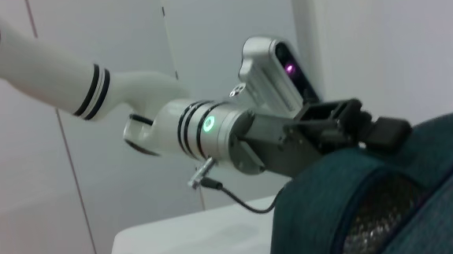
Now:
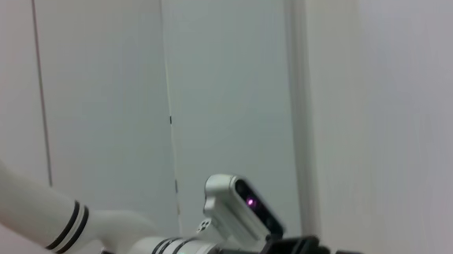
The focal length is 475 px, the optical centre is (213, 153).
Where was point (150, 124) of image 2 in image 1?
[142, 14]
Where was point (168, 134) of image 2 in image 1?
[163, 22]
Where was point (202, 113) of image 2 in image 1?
out of view
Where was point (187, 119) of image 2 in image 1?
[180, 3]
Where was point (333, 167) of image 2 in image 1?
[337, 32]
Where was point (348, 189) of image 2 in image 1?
[354, 53]
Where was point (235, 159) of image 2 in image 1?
[235, 40]
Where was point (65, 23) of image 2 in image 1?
out of view
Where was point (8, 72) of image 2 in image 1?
out of view
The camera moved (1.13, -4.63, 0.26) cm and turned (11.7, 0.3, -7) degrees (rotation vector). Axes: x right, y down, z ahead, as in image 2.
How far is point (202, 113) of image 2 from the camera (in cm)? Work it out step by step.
Match in image 1: out of view, so can't triangulate
Estimated depth: about 134.8 cm
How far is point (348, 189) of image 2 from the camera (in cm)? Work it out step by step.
Match in image 1: (354, 53)
Lens distortion: small
With the camera's turn undone = (354, 53) rotated by (-11.7, -0.3, 7) degrees = (354, 169)
Parallax in y = 169 - 189 = -20 px
Pixels from centre = 169 - 153 = 16 px
Depth = (focal length * move down - pixels from centre * move ahead) / parallax = (475 * (-4.63) - 16 * 0.26) / (-20) = (-2199.25 - 4.16) / (-20) = -2203.41 / (-20) = 110.2 cm
